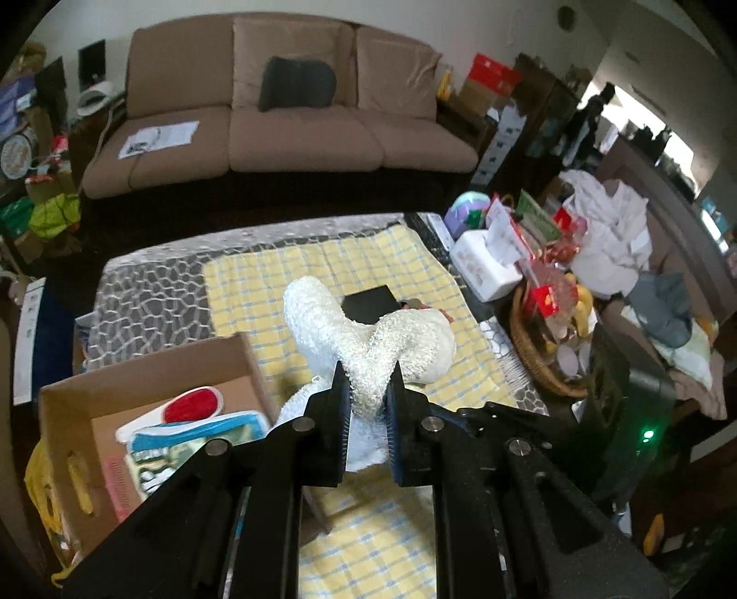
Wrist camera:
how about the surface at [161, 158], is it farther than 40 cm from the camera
yes
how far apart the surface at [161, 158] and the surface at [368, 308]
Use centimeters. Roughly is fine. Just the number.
90
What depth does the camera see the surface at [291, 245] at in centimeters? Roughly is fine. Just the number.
61
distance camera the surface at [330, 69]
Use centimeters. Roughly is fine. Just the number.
103
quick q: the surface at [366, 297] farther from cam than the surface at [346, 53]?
no
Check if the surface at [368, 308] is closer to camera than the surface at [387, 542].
no
